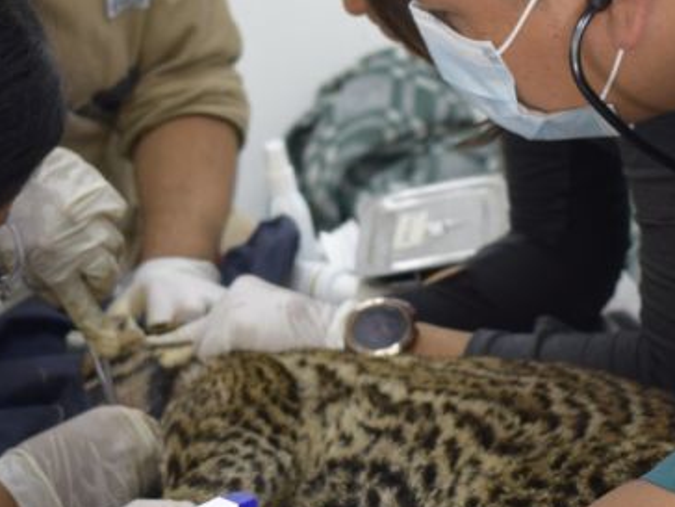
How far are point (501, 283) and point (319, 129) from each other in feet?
5.69

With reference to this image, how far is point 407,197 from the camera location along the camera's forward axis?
309 cm

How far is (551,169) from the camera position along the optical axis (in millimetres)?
2449

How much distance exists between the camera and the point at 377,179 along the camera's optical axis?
3980 mm

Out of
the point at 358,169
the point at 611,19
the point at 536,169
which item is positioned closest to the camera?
the point at 611,19

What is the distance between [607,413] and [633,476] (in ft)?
0.53

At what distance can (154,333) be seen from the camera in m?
2.58

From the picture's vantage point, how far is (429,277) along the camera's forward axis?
276cm

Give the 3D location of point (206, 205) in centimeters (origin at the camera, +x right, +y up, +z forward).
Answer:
(-23, 9, 295)

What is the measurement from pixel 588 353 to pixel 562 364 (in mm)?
79

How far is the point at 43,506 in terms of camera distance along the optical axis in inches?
82.6

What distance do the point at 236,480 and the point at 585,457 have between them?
0.48m

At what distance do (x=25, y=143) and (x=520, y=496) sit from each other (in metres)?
0.67

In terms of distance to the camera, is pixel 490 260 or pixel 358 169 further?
pixel 358 169

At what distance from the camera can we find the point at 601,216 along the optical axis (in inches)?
99.1

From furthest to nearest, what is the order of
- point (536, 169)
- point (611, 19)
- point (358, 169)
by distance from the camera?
point (358, 169) > point (536, 169) > point (611, 19)

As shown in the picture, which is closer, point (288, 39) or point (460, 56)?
point (460, 56)

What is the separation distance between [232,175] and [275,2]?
1548mm

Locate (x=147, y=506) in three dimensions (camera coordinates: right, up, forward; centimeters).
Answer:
(-22, -29, 195)

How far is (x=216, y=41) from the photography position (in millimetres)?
3168

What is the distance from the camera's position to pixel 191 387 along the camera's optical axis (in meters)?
2.29

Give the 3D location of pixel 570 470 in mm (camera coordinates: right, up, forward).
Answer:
(252, -234, 1805)

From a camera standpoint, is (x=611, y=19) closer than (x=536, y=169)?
Yes
